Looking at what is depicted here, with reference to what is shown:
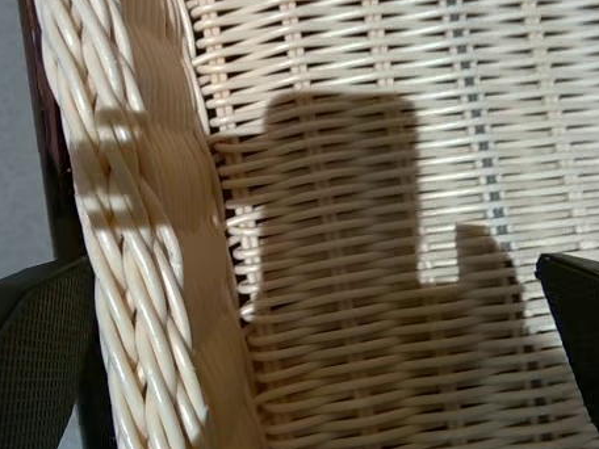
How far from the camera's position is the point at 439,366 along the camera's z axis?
0.568 feet

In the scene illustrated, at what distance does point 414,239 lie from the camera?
174 mm

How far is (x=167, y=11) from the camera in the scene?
0.514ft

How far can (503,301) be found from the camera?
174 mm

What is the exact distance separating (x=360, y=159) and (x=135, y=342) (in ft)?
0.319

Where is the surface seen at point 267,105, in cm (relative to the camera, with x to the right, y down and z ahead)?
(-1.1, -4.0, 17.2)

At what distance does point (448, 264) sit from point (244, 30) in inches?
4.05

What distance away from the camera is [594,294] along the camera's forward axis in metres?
0.092

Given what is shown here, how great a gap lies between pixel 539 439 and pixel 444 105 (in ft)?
0.374

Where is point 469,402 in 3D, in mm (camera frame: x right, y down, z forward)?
(56, 59, 173)

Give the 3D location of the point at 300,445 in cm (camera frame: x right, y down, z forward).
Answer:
(0.0, 7.3, 17.0)

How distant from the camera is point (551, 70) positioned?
6.89 inches

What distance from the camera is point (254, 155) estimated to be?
0.567ft

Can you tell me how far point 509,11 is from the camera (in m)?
0.175

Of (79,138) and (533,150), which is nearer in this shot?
(79,138)

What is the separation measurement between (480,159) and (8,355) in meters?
0.150

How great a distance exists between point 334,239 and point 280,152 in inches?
1.34

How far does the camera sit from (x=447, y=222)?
0.174 meters

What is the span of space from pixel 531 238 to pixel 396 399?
7.0 cm

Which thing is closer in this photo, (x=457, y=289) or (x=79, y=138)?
(x=79, y=138)

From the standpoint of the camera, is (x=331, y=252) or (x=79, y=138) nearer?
(x=79, y=138)
